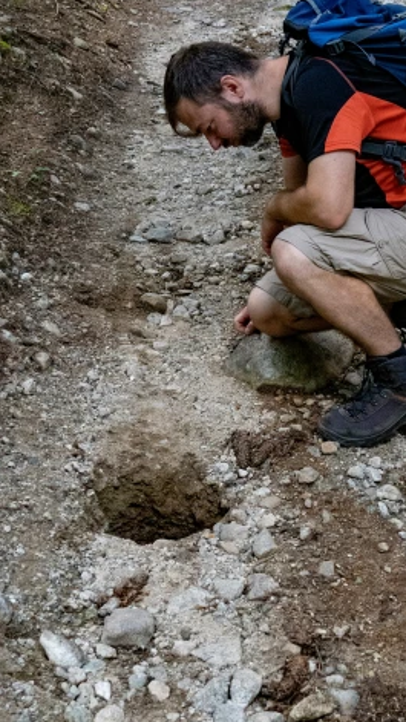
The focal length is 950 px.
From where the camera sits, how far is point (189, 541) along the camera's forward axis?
3.49 meters

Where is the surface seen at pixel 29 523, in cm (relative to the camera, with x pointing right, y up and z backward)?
(-61, -57, -345)

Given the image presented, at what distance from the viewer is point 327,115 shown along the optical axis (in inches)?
130

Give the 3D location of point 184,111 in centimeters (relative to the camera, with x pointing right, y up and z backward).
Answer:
(-7, 94, -353)

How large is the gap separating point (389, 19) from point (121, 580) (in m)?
2.25

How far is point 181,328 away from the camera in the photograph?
183 inches

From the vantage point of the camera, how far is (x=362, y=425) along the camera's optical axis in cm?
374

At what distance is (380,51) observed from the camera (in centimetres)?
337

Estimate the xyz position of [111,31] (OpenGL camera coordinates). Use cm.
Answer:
(-77, 275, -776)

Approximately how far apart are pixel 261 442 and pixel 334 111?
4.35 ft

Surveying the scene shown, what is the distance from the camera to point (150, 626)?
3123 mm

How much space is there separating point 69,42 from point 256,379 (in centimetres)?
404

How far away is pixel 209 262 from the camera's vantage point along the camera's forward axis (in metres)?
5.15

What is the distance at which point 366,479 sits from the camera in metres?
3.61

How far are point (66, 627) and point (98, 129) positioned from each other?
408 cm

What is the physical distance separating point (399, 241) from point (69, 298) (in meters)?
1.85

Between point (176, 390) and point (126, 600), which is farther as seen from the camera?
point (176, 390)

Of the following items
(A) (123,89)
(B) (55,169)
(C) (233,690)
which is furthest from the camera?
(A) (123,89)

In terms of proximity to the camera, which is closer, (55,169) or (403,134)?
(403,134)

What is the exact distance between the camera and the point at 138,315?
478 cm

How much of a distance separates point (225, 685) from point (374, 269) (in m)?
1.57

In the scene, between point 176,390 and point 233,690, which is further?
point 176,390

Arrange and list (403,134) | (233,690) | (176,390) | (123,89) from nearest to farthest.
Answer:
(233,690) → (403,134) → (176,390) → (123,89)
